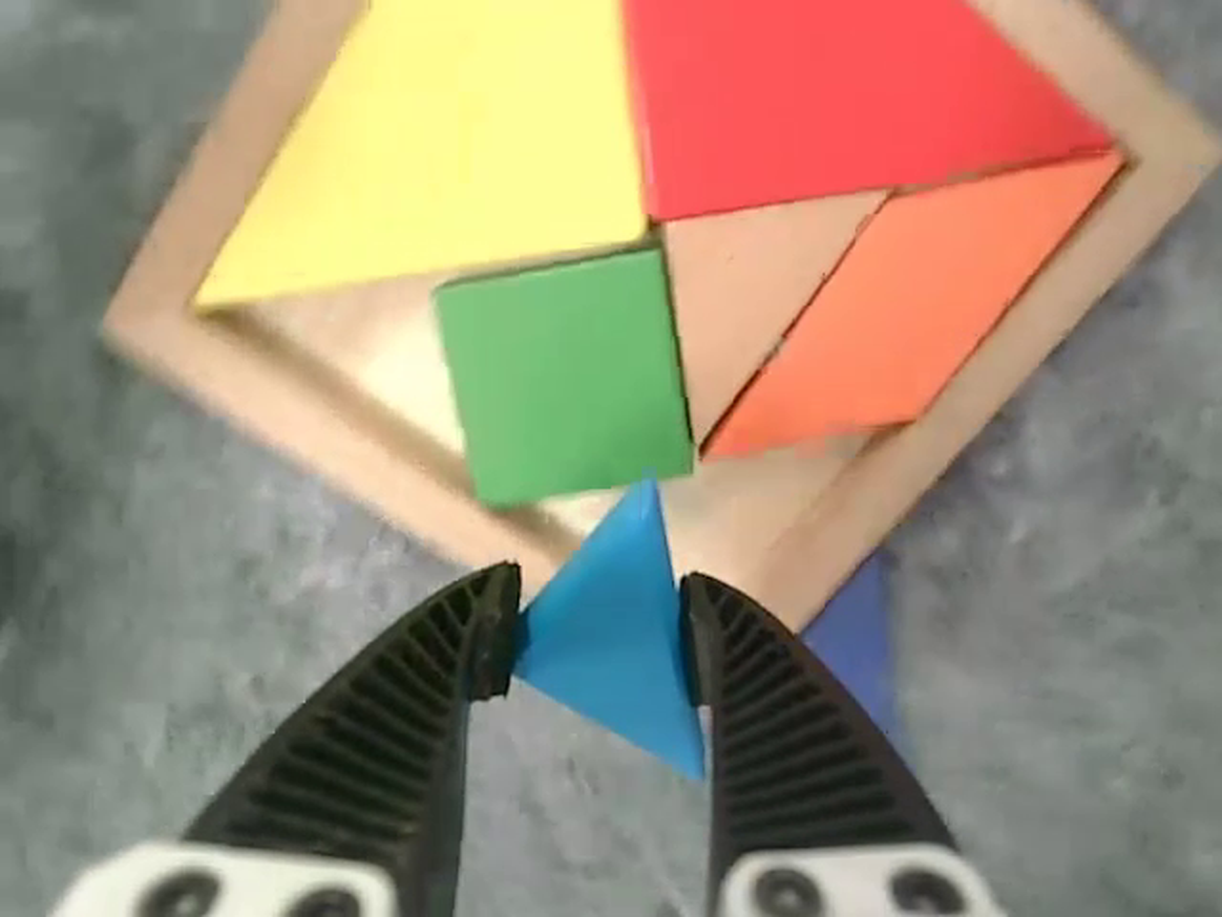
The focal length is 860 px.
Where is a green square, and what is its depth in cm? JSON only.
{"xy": [562, 371], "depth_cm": 13.6}
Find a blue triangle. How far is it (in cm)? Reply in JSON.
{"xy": [611, 650], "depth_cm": 11.4}
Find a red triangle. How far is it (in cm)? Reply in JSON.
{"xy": [821, 96], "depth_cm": 12.4}
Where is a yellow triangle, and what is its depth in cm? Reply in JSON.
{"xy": [459, 153], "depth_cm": 12.6}
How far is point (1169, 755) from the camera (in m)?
0.169
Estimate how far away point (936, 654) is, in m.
0.162
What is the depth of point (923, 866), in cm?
7.6
